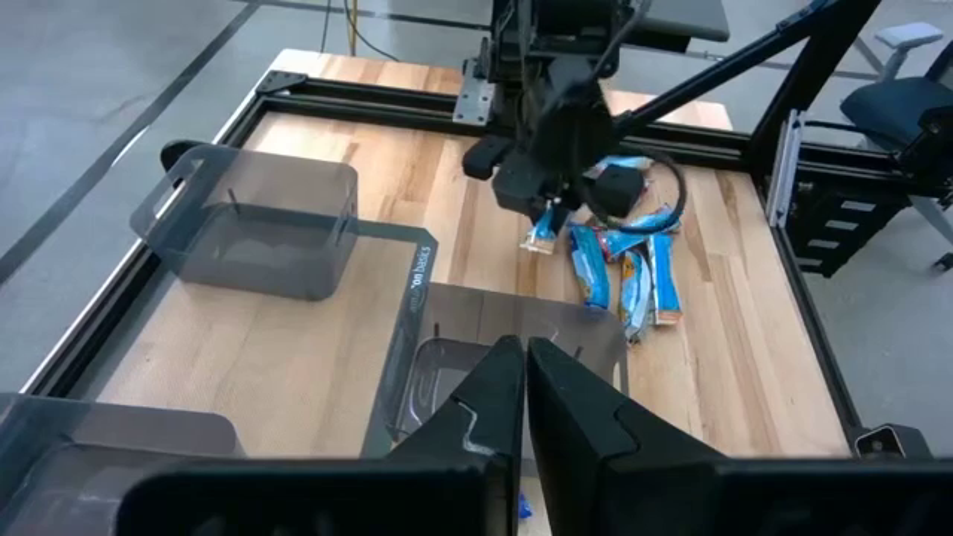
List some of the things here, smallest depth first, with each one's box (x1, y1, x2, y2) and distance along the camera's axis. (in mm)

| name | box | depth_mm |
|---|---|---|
| clear plastic bin | [0, 393, 241, 536] | 390 |
| clear plastic bin | [378, 283, 628, 475] | 486 |
| blue snack bar wrapper | [648, 234, 682, 325] | 515 |
| blue snack bar wrapper | [618, 250, 652, 344] | 529 |
| blue snack bar wrapper | [569, 223, 609, 310] | 547 |
| clear plastic bin | [131, 144, 357, 301] | 573 |
| black office chair | [841, 22, 953, 271] | 1533 |

